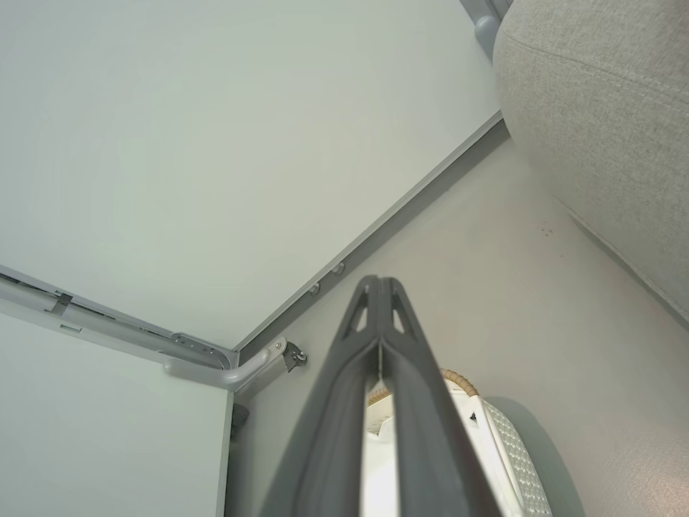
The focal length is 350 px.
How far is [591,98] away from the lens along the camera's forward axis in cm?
23.2

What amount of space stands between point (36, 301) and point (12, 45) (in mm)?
494

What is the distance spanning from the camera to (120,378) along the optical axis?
73.6 centimetres

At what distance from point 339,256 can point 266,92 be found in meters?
0.388

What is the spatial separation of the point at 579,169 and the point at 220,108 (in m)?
0.545

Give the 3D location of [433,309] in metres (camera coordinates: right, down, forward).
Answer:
(0.167, 0.095, 0.651)

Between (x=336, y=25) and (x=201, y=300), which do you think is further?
(x=201, y=300)

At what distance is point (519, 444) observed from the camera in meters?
0.377

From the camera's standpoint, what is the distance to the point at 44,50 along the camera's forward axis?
0.511 metres

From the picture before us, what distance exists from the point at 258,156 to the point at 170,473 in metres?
0.629

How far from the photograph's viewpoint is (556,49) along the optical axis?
0.261 metres

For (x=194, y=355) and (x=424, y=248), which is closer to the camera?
(x=424, y=248)

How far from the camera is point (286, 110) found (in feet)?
2.019

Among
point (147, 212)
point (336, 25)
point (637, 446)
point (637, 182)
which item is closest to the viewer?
point (637, 182)

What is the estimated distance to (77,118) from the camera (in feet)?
1.895

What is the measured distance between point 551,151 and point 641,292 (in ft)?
0.836

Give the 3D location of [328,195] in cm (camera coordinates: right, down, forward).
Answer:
(-3.2, -13.0, 73.4)

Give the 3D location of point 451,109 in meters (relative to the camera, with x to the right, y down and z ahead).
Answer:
(0.203, -0.281, 0.650)

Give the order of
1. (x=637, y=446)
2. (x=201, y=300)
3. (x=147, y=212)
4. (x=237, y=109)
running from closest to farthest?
(x=637, y=446) → (x=237, y=109) → (x=147, y=212) → (x=201, y=300)

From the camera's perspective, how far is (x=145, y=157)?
0.634 meters

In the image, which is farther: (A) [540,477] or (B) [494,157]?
(B) [494,157]

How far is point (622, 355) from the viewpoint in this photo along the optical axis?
1.312 feet

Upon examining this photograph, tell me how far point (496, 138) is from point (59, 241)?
922mm
